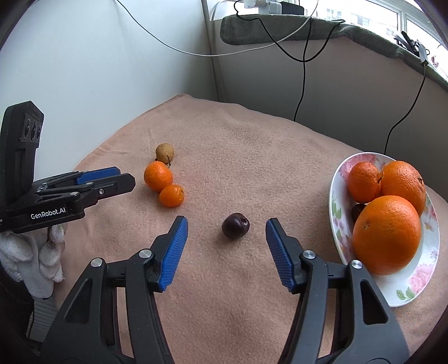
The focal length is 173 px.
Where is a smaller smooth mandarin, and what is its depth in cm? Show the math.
Position in the image: (171, 195)
Endpoints: (171, 184), (171, 207)
Apparent size = 207 - 184 = 23 px
Real size ≈ 2.5 cm
Depth = focal length * real size / apparent size = 173 * 2.5 / 23 = 18.8 cm
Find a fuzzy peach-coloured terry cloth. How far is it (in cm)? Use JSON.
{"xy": [252, 157], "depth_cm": 21.6}
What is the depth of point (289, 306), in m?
0.103
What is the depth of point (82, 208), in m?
0.096
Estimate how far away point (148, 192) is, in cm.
20.1
